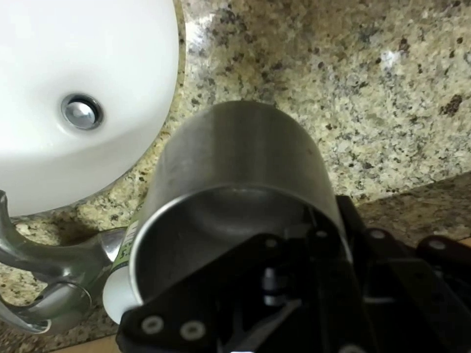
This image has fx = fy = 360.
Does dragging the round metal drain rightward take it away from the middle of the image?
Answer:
No.
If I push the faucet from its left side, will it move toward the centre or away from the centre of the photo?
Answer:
Toward the centre.
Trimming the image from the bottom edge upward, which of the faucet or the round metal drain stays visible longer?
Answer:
The round metal drain.
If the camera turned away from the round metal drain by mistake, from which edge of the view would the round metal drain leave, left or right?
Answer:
Left.
